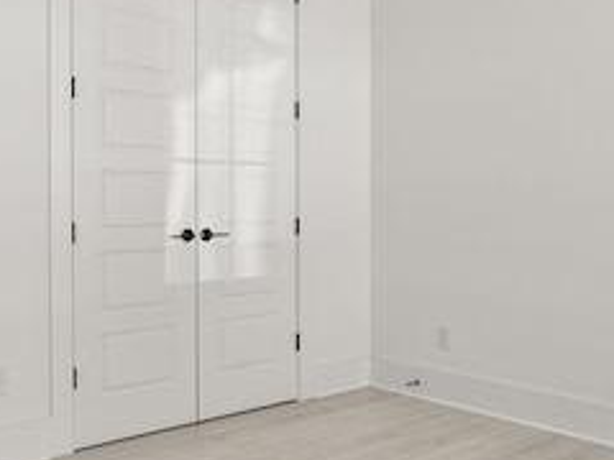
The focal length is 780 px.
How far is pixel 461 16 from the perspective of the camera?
4.14 m

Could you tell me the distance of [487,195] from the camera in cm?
403

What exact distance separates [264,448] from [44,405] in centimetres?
97

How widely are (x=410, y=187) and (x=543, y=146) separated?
0.93 metres

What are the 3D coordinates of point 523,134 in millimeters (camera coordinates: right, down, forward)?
(1092, -483, 3836)

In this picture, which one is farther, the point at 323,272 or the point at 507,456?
the point at 323,272

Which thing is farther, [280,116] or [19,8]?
[280,116]

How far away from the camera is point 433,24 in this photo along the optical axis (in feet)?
14.1

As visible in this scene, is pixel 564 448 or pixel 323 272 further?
pixel 323 272

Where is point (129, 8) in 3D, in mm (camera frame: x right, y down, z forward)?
(-810, -1033, 3758)

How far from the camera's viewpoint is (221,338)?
13.5 feet

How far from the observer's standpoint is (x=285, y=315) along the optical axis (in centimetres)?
437

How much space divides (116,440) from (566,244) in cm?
231

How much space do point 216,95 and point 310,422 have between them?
173 cm

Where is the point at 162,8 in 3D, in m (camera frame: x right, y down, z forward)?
(-0.68, -1.07, 3.86)

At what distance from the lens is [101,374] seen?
12.1 feet

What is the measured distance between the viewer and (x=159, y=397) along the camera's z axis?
3.87 m

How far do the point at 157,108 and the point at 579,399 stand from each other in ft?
8.00

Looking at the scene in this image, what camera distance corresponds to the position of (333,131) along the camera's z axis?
4.56 metres

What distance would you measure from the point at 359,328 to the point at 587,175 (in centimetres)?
173

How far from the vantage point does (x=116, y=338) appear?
12.3 ft
